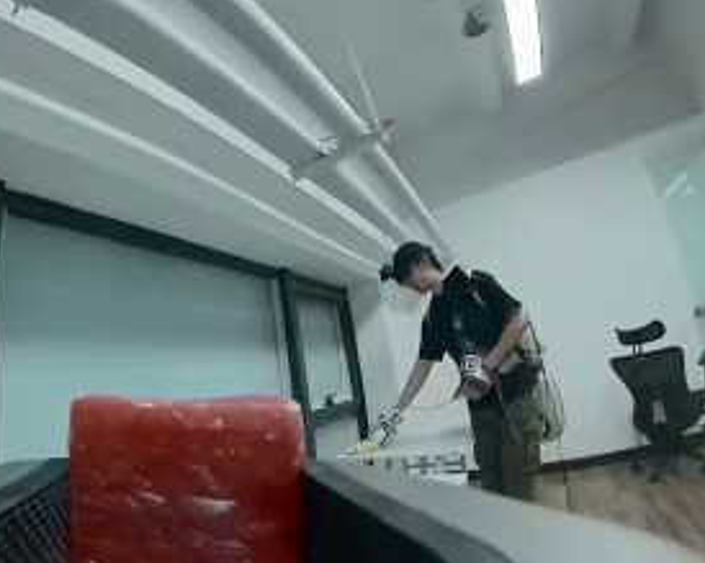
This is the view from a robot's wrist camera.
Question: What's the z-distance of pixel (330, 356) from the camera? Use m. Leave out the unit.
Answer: 2.862

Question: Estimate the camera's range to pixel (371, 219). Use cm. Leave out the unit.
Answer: 247.8

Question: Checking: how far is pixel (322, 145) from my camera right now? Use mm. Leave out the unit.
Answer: 1623

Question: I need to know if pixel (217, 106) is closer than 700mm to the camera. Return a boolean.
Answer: False

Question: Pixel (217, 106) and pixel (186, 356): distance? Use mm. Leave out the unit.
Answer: 1003

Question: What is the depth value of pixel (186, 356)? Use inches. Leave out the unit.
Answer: 59.4

